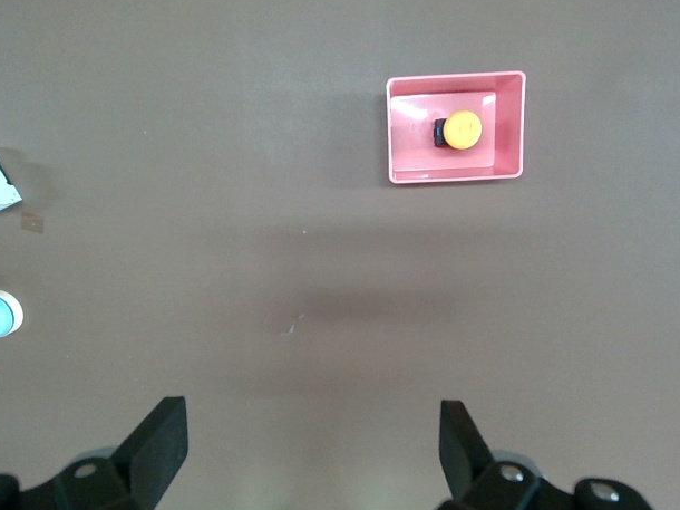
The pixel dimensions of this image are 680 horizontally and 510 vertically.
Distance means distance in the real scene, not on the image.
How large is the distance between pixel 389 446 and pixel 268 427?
0.584ft

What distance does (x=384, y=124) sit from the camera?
522mm

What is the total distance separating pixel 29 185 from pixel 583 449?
0.838 meters

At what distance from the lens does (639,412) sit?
60.1 centimetres

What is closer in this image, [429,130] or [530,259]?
[429,130]

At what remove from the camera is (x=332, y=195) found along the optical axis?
544mm

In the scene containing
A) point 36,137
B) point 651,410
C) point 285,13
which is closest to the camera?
point 285,13

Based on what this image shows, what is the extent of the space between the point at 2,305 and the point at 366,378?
493 mm

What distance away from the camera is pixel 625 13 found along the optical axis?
1.592ft

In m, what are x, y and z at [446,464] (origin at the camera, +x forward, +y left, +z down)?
(0.139, -0.035, 0.068)

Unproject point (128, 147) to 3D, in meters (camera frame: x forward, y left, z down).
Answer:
(0.536, 0.262, -0.133)

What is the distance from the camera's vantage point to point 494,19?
0.491 meters

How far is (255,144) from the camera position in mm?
531

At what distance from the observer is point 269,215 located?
21.70 inches

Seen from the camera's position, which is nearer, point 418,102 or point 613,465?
point 418,102

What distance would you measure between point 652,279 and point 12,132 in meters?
0.837

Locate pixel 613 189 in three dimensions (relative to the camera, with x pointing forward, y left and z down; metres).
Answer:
(0.531, -0.343, -0.083)

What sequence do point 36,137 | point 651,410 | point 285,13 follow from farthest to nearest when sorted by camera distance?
point 651,410
point 36,137
point 285,13

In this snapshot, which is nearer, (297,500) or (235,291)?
(235,291)

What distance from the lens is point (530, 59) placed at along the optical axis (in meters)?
0.500

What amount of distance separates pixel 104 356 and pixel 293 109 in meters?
0.426

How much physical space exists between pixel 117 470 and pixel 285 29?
0.501 metres

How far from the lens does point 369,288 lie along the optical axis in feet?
1.869
